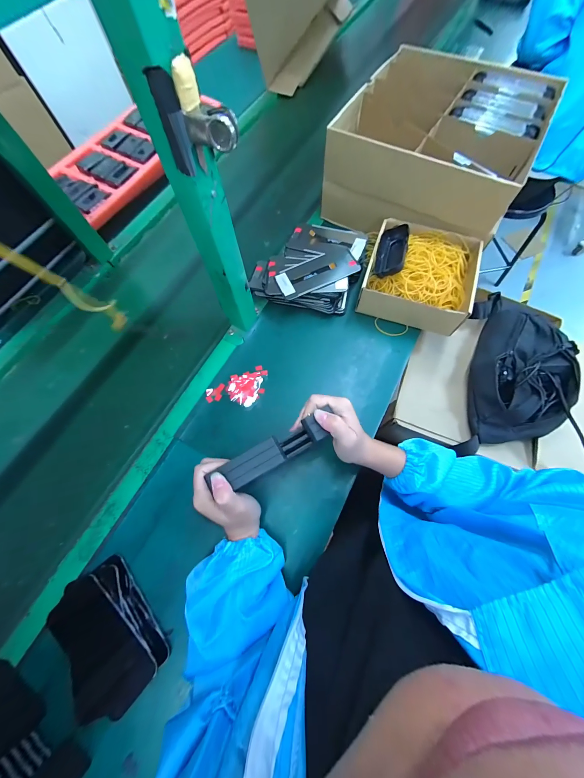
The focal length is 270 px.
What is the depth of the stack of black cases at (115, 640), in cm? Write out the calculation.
Opposite edges: (68, 584), (133, 702)
Actual span: about 18.4 cm
Span in pixels = sqrt((133 - 68)^2 + (702 - 584)^2) = 135 px
Distance = focal length * actual span / span in pixels = 270 * 18.4 / 135 = 36.8 cm
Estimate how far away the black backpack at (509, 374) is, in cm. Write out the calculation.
Opposite edges: (498, 293), (498, 444)
Actual span: about 28.6 cm
Span in pixels = 444 - 293 = 151 px
Distance = focal length * actual span / span in pixels = 270 * 28.6 / 151 = 51.1 cm
